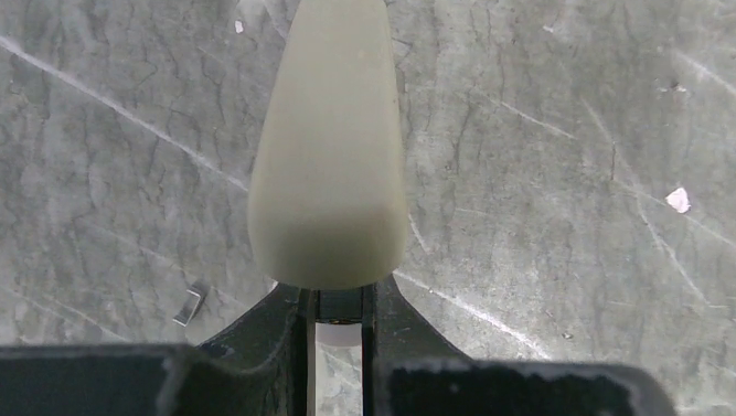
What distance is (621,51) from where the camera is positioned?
181mm

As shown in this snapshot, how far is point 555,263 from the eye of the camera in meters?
0.186

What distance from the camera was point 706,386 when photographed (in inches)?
7.61

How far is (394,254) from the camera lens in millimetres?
85

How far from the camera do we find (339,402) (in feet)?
0.151

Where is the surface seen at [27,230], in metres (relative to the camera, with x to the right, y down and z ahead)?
(-0.127, 0.008, 0.176)

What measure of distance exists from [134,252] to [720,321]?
0.764ft

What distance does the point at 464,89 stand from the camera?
0.180 metres

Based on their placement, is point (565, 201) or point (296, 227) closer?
point (296, 227)

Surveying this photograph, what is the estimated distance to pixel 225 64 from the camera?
0.175m

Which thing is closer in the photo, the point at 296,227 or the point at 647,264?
the point at 296,227

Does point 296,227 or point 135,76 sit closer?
point 296,227

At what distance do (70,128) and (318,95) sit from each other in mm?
124

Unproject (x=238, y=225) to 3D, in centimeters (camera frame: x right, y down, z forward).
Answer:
(-4.9, 0.7, 18.0)

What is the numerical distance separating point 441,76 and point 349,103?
91 mm

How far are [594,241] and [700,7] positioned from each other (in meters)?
0.099

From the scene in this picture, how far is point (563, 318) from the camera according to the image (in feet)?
0.618

